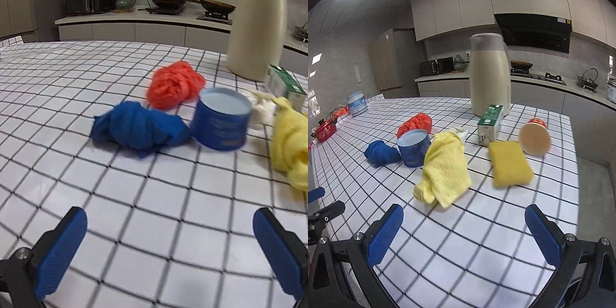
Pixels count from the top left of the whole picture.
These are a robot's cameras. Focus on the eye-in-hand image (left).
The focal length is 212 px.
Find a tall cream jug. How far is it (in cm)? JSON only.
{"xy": [258, 25], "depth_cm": 34.5}
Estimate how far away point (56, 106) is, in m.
0.31
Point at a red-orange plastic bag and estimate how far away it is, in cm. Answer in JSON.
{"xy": [174, 83], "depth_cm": 30.0}
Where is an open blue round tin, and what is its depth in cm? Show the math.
Location: (222, 121)
Edge pixels: (194, 112), (248, 126)
Apparent size = √((248 − 194)² + (126 − 112)²) = 56 px
Physical size ≈ 6.6 cm
Depth = focal length × physical size ÷ apparent size = 212 × 6.6 ÷ 56 = 25.0 cm
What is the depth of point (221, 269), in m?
0.15
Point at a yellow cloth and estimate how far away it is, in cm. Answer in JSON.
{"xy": [300, 145], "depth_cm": 19.7}
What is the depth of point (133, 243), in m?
0.16
